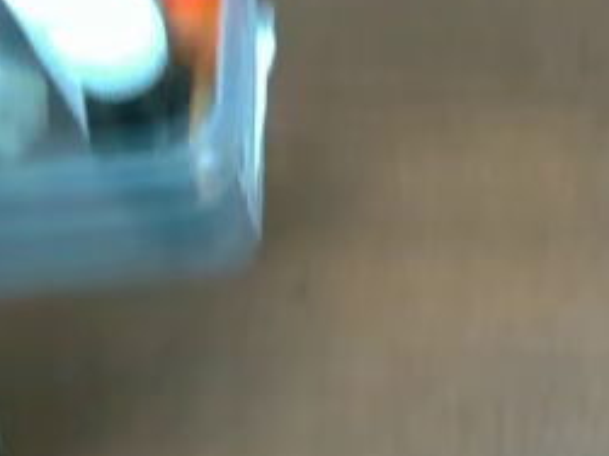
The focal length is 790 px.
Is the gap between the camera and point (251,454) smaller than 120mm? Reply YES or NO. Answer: NO
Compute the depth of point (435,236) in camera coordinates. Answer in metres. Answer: The depth is 0.301m.
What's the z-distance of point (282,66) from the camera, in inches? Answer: Looks like 13.5in.
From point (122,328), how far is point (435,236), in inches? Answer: About 4.8in apart.
